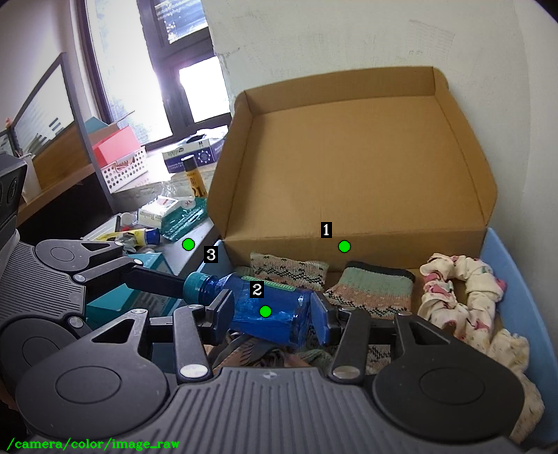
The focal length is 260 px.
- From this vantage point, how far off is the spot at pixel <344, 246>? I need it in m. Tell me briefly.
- 0.28 metres.
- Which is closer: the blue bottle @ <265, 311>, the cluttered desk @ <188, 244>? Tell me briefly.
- The closer one is the blue bottle.
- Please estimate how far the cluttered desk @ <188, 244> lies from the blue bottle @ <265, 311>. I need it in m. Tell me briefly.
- That's roughly 0.27 metres.
